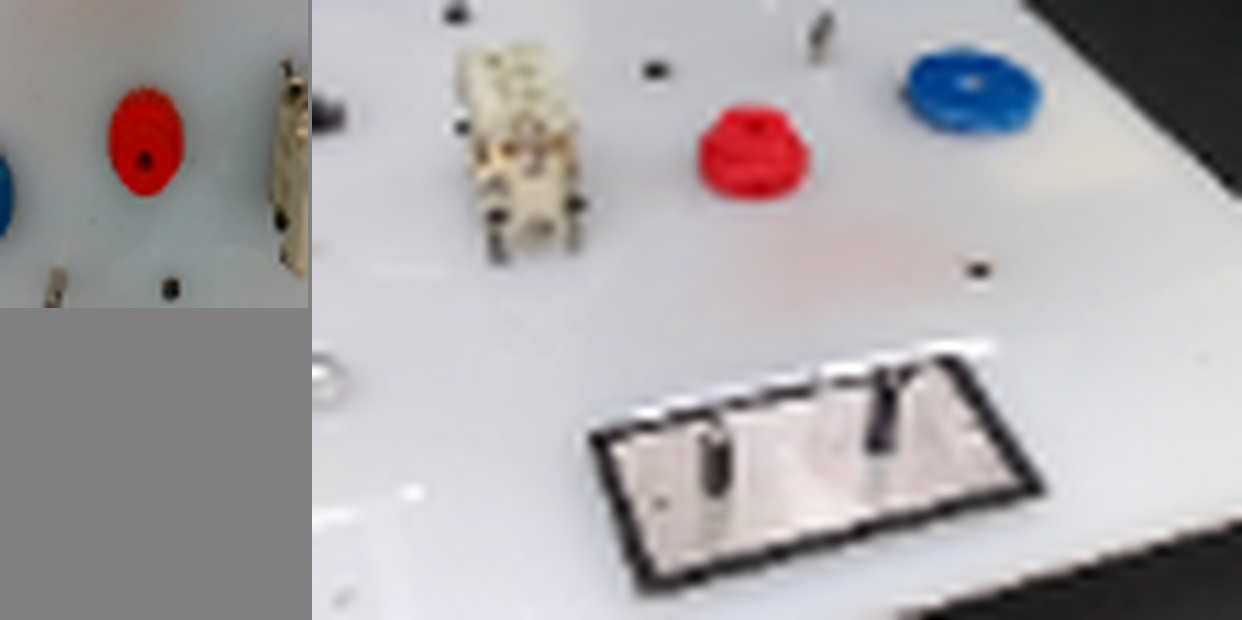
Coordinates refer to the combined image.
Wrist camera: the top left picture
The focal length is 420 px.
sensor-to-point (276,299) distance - 402 millimetres
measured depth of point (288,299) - 400 millimetres
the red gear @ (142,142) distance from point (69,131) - 75 millimetres
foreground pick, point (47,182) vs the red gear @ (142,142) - the red gear @ (142,142)
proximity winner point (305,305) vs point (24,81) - point (24,81)
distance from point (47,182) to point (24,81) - 94 millimetres
